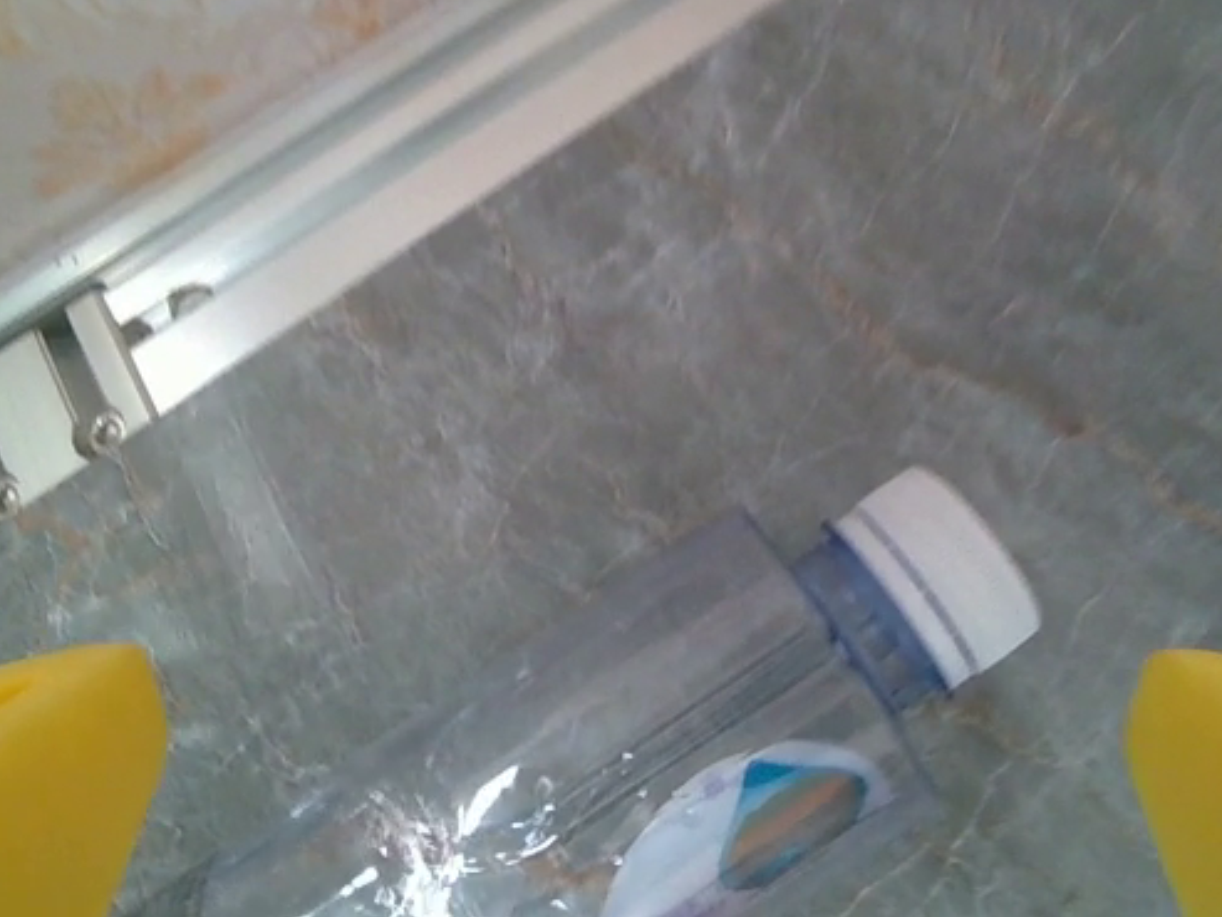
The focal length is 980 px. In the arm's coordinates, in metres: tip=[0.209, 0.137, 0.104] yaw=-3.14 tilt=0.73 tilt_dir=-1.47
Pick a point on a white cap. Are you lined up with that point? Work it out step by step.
White cap: at (915, 531)
Where the gripper would land, going straight down: (689, 658)
Gap right in the picture: about 0.038 m
Gap up in the picture: about 0.020 m
Picture right, in the arm's axes = (cos(yaw), sin(yaw)) = (cos(-3.14), sin(-3.14)) = (-1.000, -0.002)
Picture up, in the arm's axes = (-sin(yaw), cos(yaw)) = (0.002, -1.000)
Move = gap right * picture right + gap up * picture up = 0.038 * (-1.000, -0.002) + 0.020 * (0.002, -1.000) = (-0.038, -0.020) m
Goal = tip + move = (0.209, 0.137) + (-0.038, -0.020) = (0.171, 0.117) m
Distance to move = sqrt((-0.038)^2 + (-0.020)^2) = 0.043 m
Lined up (within 0.02 m)? 0.043 >= 0.02, so no
